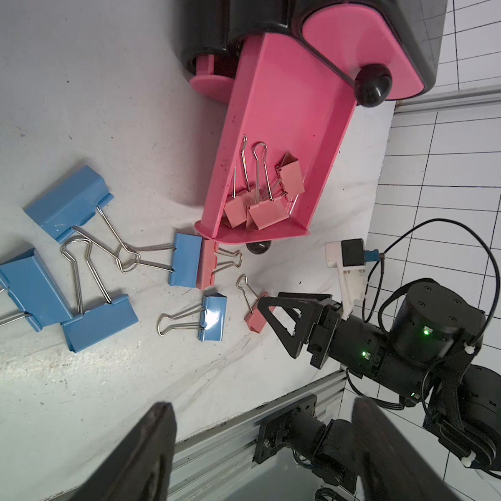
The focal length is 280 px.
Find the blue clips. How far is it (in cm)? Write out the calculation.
Location: (98, 323)
Edges: (61, 247), (106, 337)
Size in pixels = sqrt((106 - 61)^2 + (337 - 247)^2) = 101 px
True size ≈ 7.6 cm
Depth = focal length * true size / size in pixels = 280 * 7.6 / 101 = 21.1 cm
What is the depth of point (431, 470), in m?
0.06
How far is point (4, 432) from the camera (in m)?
0.20
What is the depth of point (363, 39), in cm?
19.4
